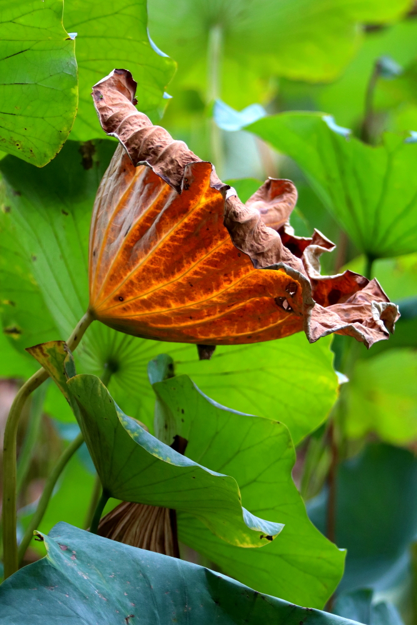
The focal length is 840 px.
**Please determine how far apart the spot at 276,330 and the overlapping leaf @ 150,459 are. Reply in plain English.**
The spot at 276,330 and the overlapping leaf @ 150,459 sit about 16.4 cm from each other.

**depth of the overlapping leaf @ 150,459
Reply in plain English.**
Relative to the camera, the overlapping leaf @ 150,459 sits at a depth of 72.8 cm.

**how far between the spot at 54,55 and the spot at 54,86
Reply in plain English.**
The actual distance between the spot at 54,55 and the spot at 54,86 is close to 2.7 cm.

